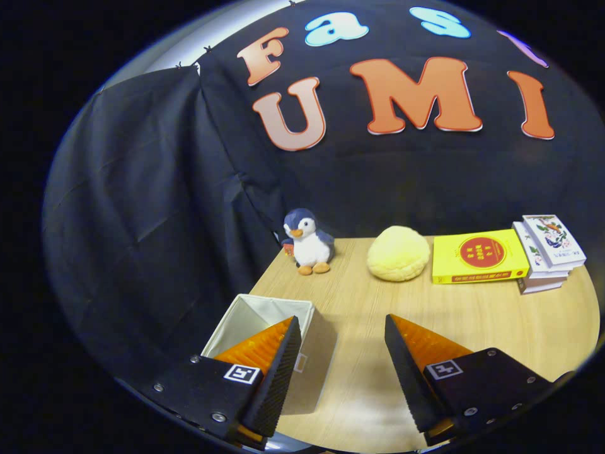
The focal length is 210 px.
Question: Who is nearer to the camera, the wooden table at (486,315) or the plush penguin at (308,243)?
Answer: Closer: the wooden table

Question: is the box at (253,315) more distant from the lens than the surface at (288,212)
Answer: no

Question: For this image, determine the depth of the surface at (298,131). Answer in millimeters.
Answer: It's roughly 721 millimeters from the lens.

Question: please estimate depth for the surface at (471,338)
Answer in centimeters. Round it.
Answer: Roughly 26 centimeters from the viewpoint.

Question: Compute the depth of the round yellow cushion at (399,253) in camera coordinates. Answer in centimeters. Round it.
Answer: 45 centimeters.

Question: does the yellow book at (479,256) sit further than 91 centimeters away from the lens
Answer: no

